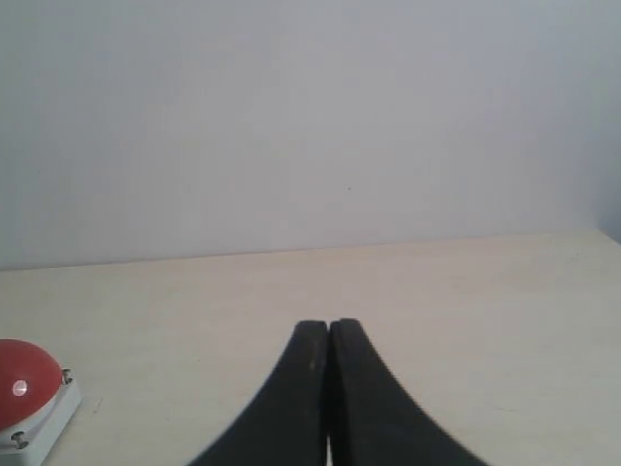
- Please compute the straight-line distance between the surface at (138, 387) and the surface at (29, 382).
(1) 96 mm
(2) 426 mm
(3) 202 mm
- 1
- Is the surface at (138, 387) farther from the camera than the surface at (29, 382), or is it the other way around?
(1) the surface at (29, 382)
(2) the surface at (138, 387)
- 2
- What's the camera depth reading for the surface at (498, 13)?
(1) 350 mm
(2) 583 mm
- 2
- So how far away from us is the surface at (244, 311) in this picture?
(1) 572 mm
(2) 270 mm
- 1
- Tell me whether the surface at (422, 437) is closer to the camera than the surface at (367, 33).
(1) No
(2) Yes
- 2
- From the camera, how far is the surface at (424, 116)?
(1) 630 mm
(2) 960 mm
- 1
